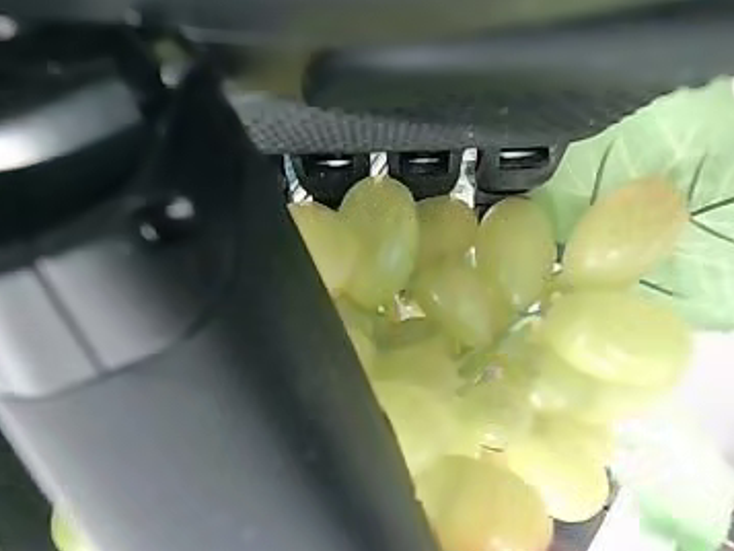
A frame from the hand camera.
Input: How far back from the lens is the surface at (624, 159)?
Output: 7.1 in
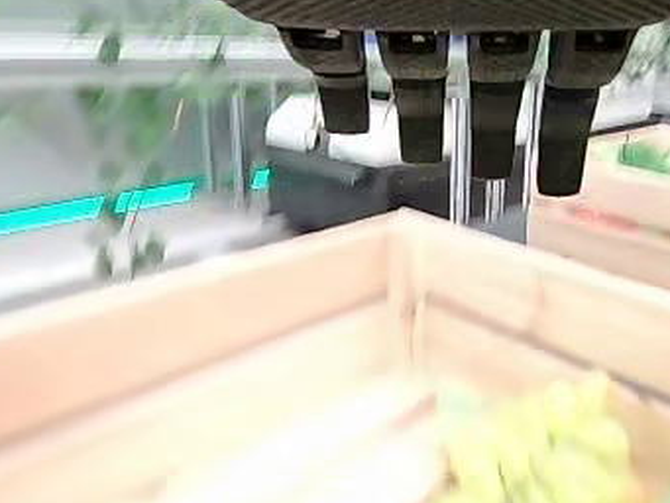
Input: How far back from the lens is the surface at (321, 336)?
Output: 17.1 in
